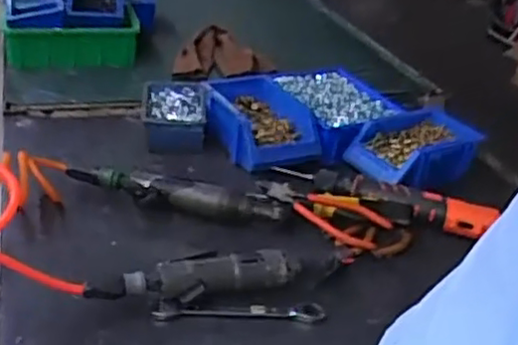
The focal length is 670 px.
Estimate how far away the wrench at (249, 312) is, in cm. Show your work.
Opposite edges: (152, 312), (325, 314)
Actual size across the line of sight: about 17.5 cm
Size in pixels = sqrt((325 - 152)^2 + (314 - 312)^2) = 173 px
Depth = focal length * actual size / size in pixels = 670 * 17.5 / 173 = 67.8 cm
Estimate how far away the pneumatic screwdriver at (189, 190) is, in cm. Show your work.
Opposite edges: (65, 169), (287, 218)
Actual size across the line of sight: about 28.4 cm
Size in pixels = sqrt((287 - 65)^2 + (218 - 169)^2) = 227 px
Depth = focal length * actual size / size in pixels = 670 * 28.4 / 227 = 83.8 cm
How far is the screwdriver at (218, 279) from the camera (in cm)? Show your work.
Opposite edges: (83, 296), (346, 254)
Actual size across the line of sight: about 27.9 cm
Size in pixels = sqrt((346 - 83)^2 + (296 - 254)^2) = 266 px
Depth = focal length * actual size / size in pixels = 670 * 27.9 / 266 = 70.3 cm
